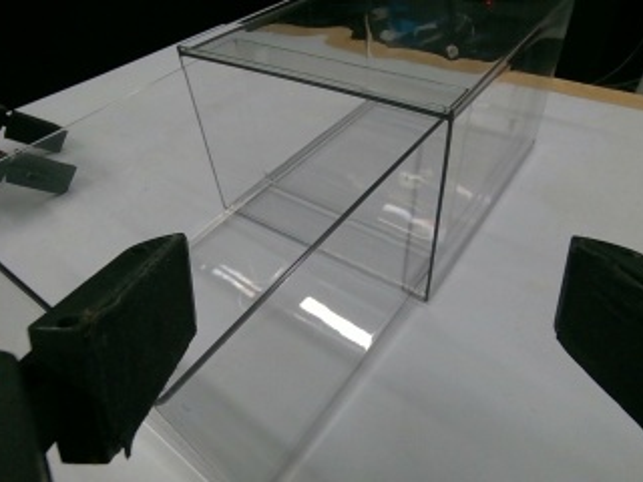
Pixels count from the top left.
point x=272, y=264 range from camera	10.5 inches
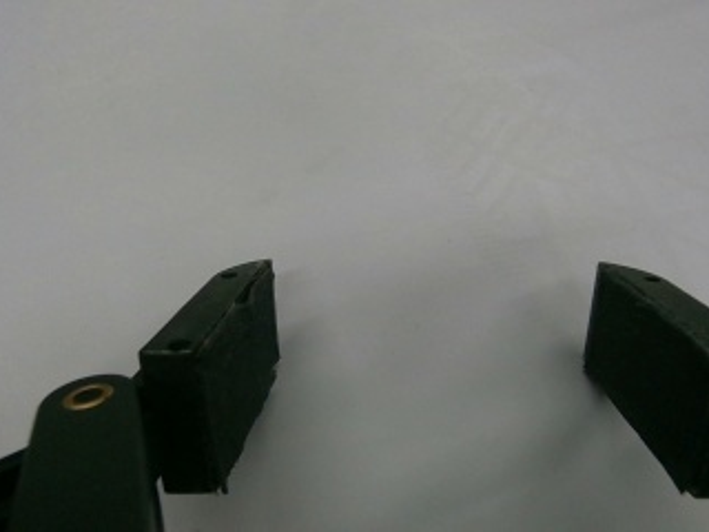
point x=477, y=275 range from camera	4.8 inches
